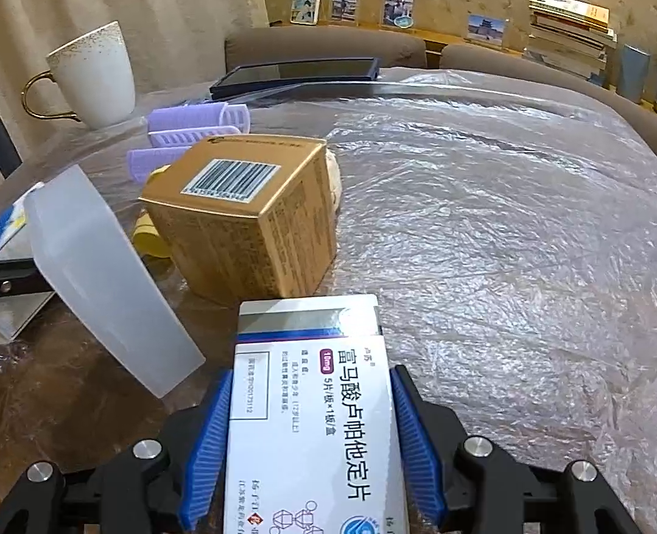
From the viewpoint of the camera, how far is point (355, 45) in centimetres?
104.6

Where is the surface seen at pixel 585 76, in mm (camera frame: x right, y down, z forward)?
(719, -541, 759)

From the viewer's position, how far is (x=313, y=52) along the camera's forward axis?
114.7 centimetres

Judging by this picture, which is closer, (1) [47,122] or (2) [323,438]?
(2) [323,438]

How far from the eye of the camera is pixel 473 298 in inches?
5.63

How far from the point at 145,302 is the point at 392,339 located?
8.7cm

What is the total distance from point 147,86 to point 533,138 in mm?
1440

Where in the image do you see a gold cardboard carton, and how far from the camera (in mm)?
(246, 218), 106 mm

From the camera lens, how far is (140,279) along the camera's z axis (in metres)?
0.101

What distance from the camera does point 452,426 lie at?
0.082 m

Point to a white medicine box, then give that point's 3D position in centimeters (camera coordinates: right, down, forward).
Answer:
[313,444], at (-0.4, 4.8, 9.3)

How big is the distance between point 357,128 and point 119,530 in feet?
0.835

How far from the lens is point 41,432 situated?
115 mm

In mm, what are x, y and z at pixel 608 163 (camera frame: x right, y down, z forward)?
(200, -76, 203)

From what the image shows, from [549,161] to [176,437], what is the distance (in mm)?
248

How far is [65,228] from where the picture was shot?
0.079 m

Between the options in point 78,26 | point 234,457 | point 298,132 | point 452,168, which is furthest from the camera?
point 78,26

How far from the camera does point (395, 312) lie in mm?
142

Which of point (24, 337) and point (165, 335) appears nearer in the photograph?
point (165, 335)
